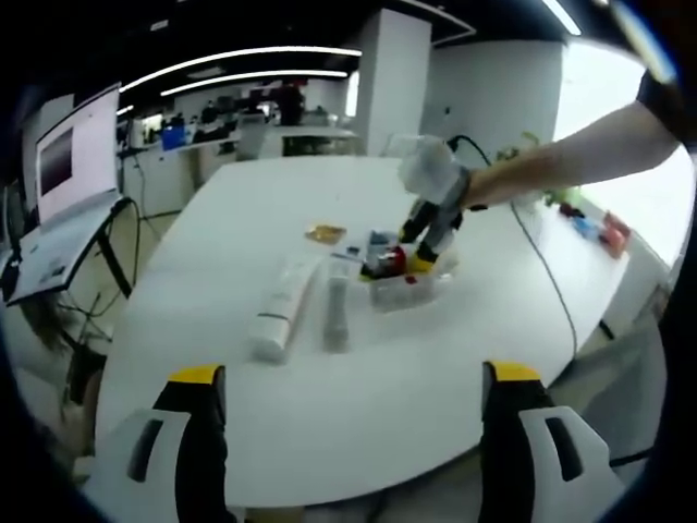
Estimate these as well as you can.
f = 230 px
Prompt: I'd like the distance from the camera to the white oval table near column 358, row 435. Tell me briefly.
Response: Roughly 173 mm.

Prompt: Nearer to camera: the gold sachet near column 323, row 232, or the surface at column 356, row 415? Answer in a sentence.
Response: Pretty sure it's the surface at column 356, row 415.

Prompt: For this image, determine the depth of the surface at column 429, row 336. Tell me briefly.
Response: Maybe 276 mm.

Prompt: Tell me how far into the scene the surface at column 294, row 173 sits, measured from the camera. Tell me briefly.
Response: Approximately 780 mm.

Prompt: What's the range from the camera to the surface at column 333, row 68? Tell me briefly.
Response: Estimated at 3969 mm.

